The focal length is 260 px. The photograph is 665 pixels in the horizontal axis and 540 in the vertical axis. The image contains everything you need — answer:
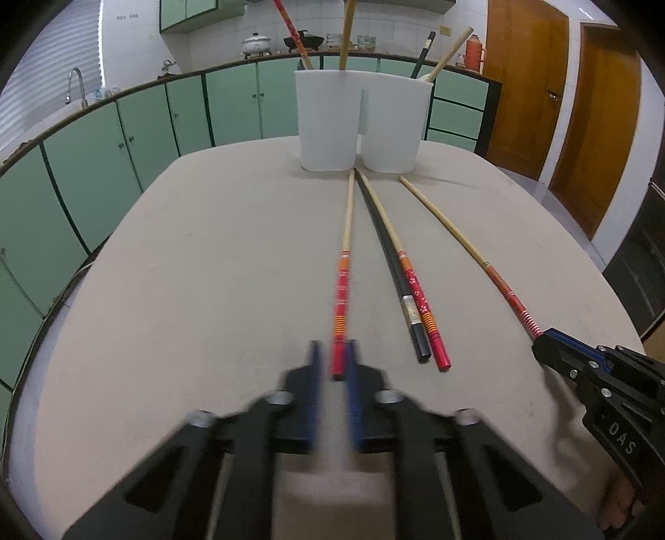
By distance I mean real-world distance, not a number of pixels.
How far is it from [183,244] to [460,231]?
0.793ft

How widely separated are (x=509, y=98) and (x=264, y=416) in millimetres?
2595

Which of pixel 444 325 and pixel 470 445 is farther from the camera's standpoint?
pixel 444 325

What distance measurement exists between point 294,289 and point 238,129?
6.632 feet

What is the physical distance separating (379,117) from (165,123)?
65.57 inches

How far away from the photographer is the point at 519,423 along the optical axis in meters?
0.094

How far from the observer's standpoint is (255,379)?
0.117 meters

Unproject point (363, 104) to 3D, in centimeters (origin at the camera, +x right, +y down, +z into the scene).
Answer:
(3.3, -18.6, 21.9)

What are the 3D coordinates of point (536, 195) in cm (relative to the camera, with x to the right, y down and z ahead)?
(171.1, -72.6, 153.2)

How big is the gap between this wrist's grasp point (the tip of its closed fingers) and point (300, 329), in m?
0.021

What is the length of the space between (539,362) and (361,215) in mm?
182

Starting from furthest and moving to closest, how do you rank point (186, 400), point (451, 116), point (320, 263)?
point (451, 116) > point (320, 263) > point (186, 400)

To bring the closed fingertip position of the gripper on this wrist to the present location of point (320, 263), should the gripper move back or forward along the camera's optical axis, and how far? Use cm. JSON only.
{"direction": "forward", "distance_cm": 4.3}

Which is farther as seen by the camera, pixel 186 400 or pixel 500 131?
pixel 500 131

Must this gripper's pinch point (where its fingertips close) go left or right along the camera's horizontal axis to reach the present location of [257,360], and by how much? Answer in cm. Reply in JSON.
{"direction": "left", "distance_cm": 3.9}

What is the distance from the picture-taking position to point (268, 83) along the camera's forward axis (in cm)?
132.8

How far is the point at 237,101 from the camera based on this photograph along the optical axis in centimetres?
144.1

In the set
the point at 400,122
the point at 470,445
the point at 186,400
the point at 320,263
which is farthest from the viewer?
the point at 400,122

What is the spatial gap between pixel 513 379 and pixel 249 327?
0.157 metres

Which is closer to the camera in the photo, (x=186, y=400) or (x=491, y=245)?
(x=186, y=400)

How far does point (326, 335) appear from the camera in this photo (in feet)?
0.446

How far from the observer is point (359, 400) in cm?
8.2

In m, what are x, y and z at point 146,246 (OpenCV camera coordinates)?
(-0.169, -0.033, 0.187)

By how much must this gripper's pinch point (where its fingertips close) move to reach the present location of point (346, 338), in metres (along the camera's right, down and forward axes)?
(0.008, -0.005, 0.004)

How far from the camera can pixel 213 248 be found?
0.600 ft

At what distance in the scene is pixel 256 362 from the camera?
0.123 meters

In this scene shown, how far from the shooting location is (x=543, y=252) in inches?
7.62
